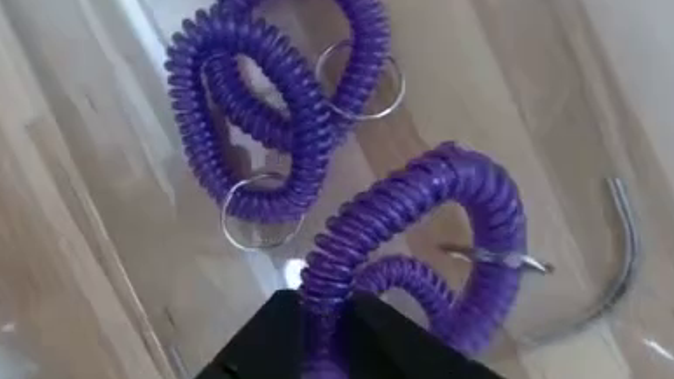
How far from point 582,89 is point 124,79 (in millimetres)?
129

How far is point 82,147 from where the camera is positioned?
16.4cm

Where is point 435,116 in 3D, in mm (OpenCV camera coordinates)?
(27, -21, 166)

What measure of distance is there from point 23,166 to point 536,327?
0.163 meters

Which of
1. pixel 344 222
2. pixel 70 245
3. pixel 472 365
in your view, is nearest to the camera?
pixel 472 365

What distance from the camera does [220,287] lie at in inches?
6.74

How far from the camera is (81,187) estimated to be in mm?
166

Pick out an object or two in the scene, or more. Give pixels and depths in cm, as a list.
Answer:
- purple keychain (432, 240): 16.3 cm

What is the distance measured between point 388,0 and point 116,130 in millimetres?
87

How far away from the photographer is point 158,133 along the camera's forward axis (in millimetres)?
165

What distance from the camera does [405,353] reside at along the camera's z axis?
7.9cm

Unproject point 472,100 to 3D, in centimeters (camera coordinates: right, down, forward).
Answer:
(3.7, -2.5, 16.6)

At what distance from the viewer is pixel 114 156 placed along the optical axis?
16.5 centimetres

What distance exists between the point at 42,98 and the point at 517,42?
0.452 ft

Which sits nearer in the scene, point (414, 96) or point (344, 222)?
point (344, 222)

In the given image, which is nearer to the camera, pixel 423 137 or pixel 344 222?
pixel 344 222

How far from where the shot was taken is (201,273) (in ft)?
0.559

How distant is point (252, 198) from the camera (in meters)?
0.146
